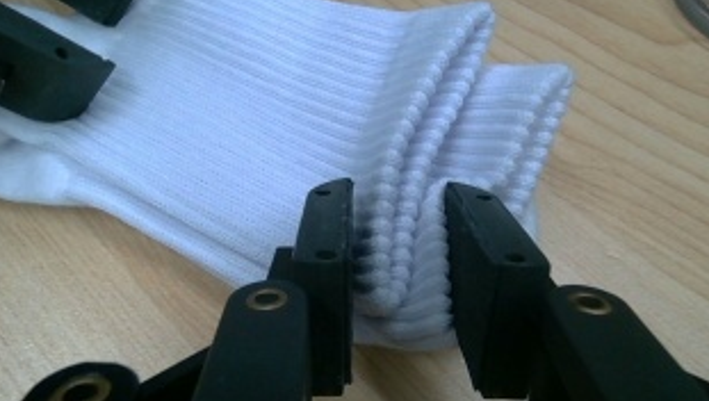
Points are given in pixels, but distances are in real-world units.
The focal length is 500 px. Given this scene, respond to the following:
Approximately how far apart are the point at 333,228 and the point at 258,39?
82mm

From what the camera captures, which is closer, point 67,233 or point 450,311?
point 450,311

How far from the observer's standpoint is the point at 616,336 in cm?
6.0

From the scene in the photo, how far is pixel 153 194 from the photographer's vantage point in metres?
0.13

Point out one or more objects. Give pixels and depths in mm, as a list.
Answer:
- sock (217, 128): 127 mm

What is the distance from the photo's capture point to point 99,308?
4.53 inches

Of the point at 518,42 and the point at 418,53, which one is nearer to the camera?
the point at 418,53

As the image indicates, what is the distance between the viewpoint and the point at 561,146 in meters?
0.14

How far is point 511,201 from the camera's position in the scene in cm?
10.6

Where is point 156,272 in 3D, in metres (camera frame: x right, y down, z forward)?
(-0.048, 0.017, 0.120)

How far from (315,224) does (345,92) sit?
57mm

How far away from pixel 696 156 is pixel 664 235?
0.098ft

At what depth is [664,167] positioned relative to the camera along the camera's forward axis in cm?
13.8

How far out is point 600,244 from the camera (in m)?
0.13

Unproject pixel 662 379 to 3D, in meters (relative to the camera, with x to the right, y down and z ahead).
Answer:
(0.033, 0.019, 0.053)

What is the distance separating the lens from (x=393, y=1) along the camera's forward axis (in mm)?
168

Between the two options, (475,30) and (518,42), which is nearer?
(475,30)

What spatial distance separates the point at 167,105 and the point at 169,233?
4.0cm
